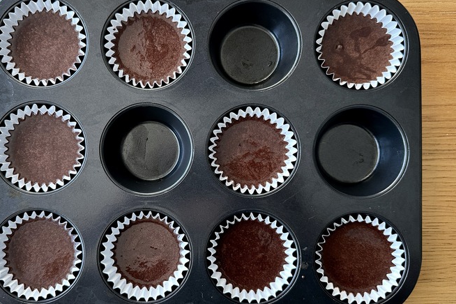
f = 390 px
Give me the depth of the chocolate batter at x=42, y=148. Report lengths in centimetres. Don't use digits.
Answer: Thirty-one centimetres.
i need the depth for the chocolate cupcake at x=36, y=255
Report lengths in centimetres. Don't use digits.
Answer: Thirty centimetres.
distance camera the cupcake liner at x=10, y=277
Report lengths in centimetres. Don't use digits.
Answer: Twenty-nine centimetres.
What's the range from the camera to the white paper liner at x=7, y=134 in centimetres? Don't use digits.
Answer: Thirty centimetres.
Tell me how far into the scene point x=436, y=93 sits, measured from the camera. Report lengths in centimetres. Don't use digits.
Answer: Thirty-two centimetres.
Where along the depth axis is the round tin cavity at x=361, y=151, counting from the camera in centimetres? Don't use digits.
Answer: Thirty-two centimetres.
